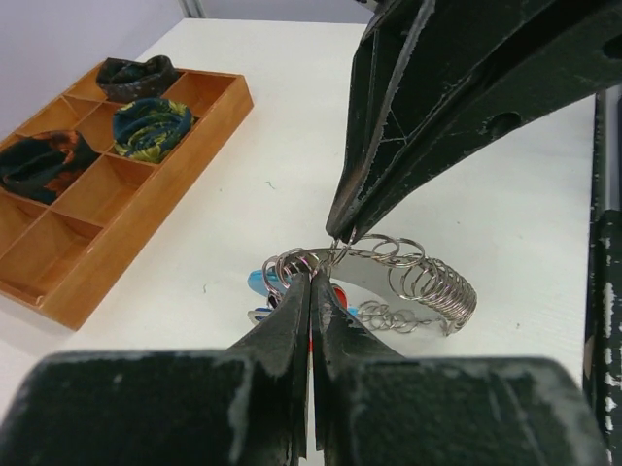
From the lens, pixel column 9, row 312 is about 37.3 centimetres away.
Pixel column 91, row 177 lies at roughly 41.5 centimetres from the camera.
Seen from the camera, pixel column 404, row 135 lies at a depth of 11.4 centimetres.
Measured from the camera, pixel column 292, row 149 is 45.2 centimetres away.
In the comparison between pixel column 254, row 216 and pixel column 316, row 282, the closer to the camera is pixel column 316, row 282.
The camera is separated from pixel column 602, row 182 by 35.3 centimetres.
